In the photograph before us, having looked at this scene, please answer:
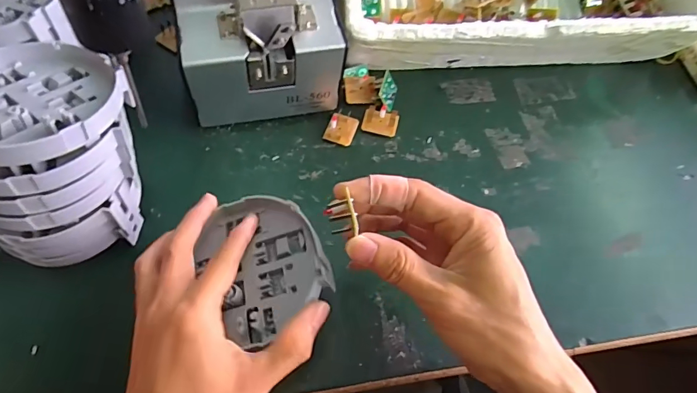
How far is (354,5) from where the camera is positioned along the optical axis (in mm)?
360

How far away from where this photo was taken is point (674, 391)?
64.0cm

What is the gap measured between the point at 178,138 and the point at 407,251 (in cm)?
22.9

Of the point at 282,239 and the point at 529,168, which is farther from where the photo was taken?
the point at 529,168

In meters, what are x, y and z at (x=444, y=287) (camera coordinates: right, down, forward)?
(0.050, 0.048, 0.234)

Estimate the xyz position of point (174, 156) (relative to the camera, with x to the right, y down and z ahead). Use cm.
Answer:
(-14.4, -3.3, 35.2)

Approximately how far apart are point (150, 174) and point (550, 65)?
38.7 cm

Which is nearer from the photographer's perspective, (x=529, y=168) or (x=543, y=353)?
(x=543, y=353)

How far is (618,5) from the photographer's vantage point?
44.4 cm

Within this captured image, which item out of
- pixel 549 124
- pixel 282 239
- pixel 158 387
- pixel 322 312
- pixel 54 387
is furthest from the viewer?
pixel 549 124

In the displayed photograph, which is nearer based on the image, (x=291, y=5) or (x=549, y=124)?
(x=291, y=5)

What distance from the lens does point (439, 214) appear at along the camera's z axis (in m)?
0.247

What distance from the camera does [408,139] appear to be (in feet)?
1.308

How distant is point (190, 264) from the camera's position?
26.4 centimetres

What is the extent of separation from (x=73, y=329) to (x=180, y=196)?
15.8cm

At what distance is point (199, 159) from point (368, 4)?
0.206 meters

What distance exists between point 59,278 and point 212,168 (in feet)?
0.539

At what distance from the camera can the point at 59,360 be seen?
349 millimetres

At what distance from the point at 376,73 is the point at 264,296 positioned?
0.238 m

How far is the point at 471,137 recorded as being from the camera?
0.407m

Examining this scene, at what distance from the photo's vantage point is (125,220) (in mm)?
297

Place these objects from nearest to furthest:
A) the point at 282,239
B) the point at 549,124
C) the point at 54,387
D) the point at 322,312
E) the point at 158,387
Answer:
the point at 158,387 → the point at 322,312 → the point at 282,239 → the point at 54,387 → the point at 549,124

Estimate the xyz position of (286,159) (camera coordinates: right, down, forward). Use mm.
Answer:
(-54, -31, 374)
